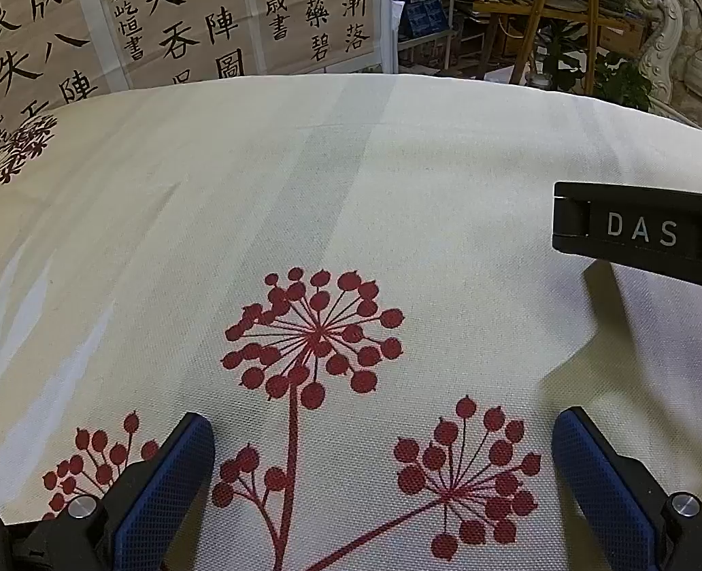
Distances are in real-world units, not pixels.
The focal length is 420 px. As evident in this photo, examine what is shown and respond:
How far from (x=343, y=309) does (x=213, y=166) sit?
111 millimetres

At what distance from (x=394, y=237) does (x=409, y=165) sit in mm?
46

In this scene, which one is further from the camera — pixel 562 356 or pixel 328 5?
pixel 328 5

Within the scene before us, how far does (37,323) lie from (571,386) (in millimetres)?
205

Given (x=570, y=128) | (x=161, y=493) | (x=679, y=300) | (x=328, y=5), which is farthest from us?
(x=328, y=5)

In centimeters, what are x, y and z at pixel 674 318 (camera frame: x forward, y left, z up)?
(12.1, -12.0, -1.1)

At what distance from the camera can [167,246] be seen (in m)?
0.162

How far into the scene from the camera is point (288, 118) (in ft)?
0.712

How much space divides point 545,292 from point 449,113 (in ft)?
0.406

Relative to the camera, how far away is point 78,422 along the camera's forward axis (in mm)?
115

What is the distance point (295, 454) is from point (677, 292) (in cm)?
15.3

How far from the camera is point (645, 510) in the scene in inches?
2.33

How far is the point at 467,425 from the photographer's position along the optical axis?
108 millimetres

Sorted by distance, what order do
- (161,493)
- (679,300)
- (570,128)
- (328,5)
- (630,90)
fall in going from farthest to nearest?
(630,90) → (328,5) → (570,128) → (679,300) → (161,493)

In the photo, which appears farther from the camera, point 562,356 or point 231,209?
point 231,209

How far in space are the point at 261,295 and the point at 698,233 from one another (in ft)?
0.430

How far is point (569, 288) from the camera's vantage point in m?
0.134

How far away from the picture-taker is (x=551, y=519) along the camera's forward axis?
88 mm

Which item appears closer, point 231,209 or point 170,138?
point 231,209

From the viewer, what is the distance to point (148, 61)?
0.638m

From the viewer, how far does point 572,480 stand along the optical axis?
3.47 inches

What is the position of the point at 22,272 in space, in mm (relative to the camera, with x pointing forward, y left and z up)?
(163, 167, 8)

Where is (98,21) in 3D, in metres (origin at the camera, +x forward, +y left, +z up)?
(0.522, 0.451, 0.463)
